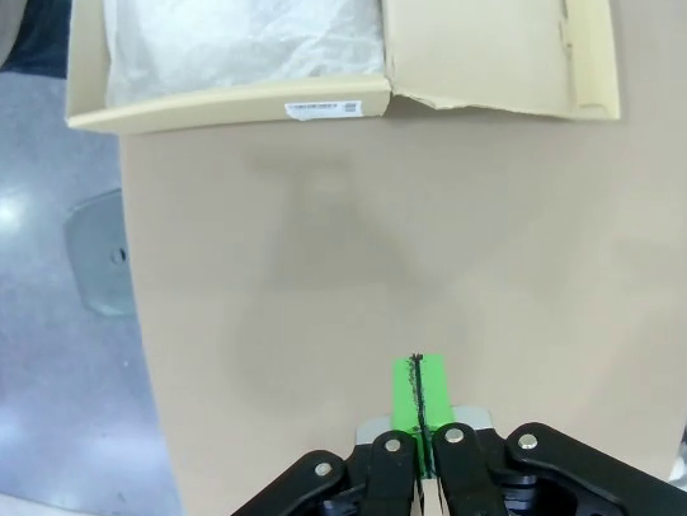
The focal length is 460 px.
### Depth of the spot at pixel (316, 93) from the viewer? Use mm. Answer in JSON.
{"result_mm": 254}

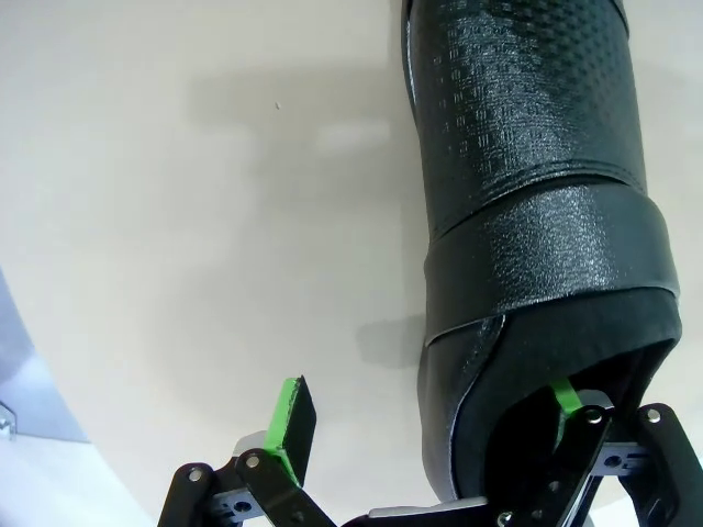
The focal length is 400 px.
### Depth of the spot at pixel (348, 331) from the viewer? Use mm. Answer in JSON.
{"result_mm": 177}

